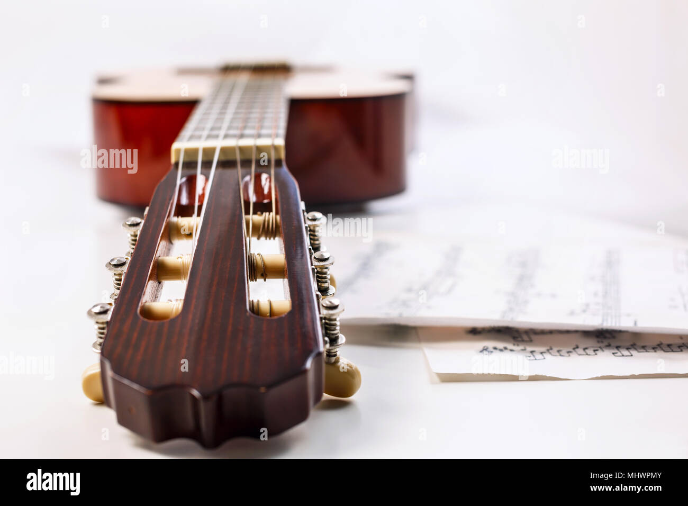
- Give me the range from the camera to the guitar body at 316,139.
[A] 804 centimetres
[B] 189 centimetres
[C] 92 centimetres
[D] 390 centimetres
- C
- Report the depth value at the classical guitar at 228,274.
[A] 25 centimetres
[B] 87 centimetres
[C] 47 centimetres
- C
